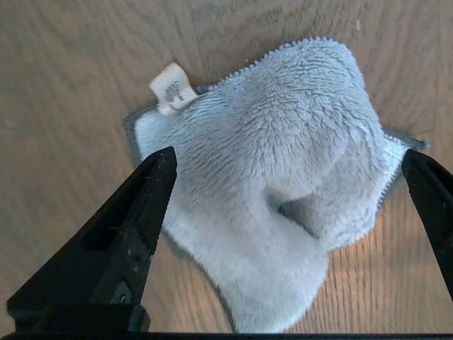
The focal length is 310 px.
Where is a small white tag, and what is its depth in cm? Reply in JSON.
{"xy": [172, 88], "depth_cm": 15.6}
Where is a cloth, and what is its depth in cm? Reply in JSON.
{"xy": [273, 156], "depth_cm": 13.7}
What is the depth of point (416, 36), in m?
0.156
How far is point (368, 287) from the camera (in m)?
0.231
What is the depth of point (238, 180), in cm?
13.8
